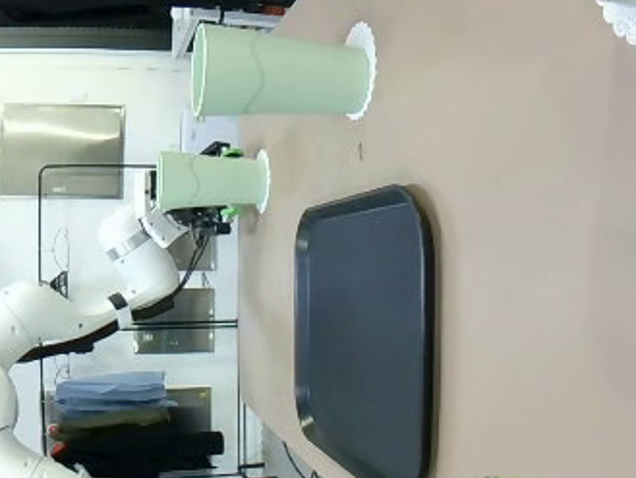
<question>how much deeper in the frame is the surface at column 8, row 22 than the surface at column 339, row 355
In metres, please. A rough figure will do. Digits only.</question>
<answer>3.5</answer>
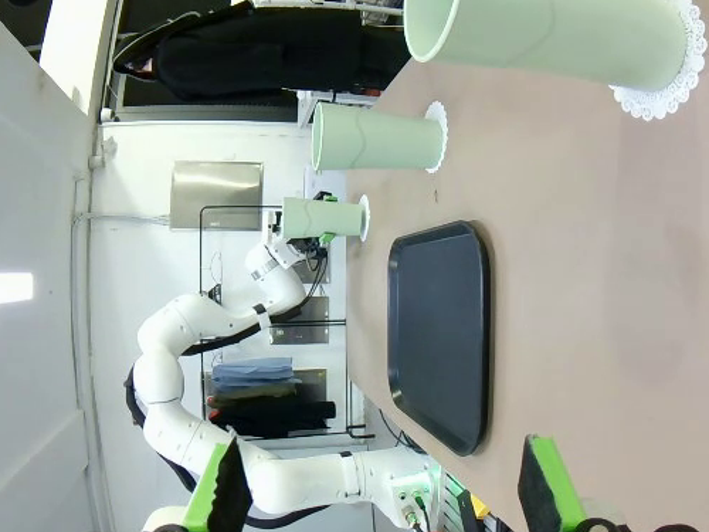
<question>how much deeper in the frame is the surface at column 177, row 491 than the surface at column 200, row 95
In metres, please. A rough figure will do. Digits only.</question>
<answer>1.6</answer>
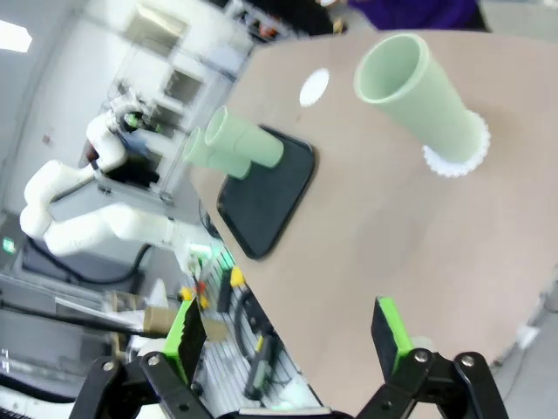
<question>how much deeper in the frame is the surface at column 98, row 78 than the surface at column 134, row 236
In metres, please. A rough figure will do. Digits only.</question>
<answer>2.4</answer>
